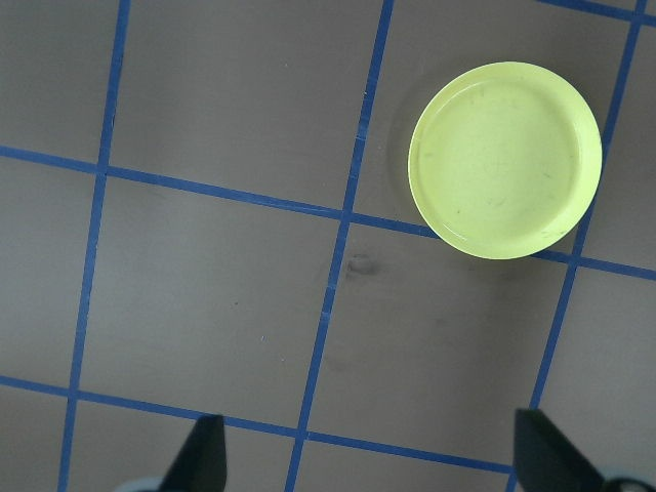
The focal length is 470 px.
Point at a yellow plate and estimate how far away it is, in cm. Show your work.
Position in the image: (504, 159)
Endpoints: (434, 230), (575, 90)
Apparent span = sqrt((575 - 434)^2 + (230 - 90)^2) = 199 px
True span ≈ 18.3 cm
Depth = focal length * true span / apparent span = 470 * 18.3 / 199 = 43.2 cm
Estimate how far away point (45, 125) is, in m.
0.459
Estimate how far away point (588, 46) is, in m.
0.451
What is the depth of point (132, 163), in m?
0.465
